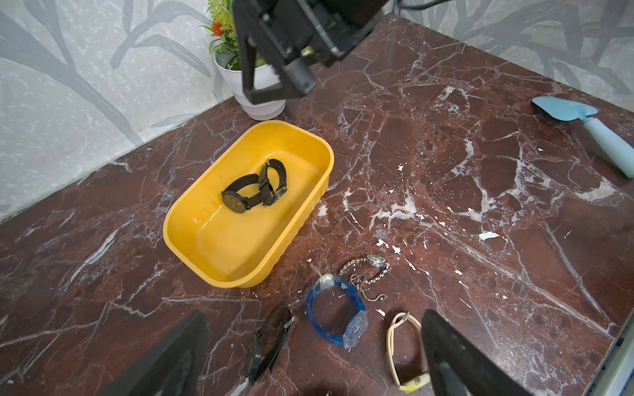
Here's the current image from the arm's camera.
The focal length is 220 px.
I need to point straight at the dark watch at (263, 360). How much left/right, how much up/down? Reply in plain English.
Answer: Correction is 6.2 cm to the left and 19.3 cm down.
fingertips to the black watch at (269, 194) under 64 cm?
Answer: Yes.
need to line the fingers up with the blue watch at (329, 281), which way, left or right? Reply in plain English.
Answer: Right.
So how far away from us is the blue watch at (329, 281) in this picture? Reply in plain English.
Answer: Somewhere near 29.3 cm.
Along the gripper's forward direction, how far do the fingertips have left to the dark watch at (263, 360)? Reply in plain English.
Answer: 9.0 cm.
